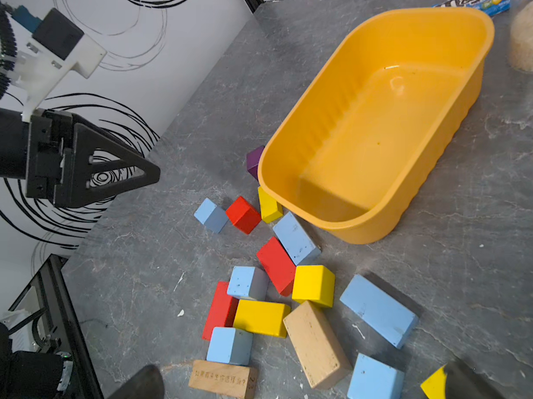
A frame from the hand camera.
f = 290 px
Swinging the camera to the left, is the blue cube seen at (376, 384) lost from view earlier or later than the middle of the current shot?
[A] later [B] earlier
B
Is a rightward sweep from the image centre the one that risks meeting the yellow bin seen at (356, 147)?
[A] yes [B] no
A
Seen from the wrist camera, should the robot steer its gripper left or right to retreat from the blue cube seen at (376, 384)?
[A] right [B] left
B
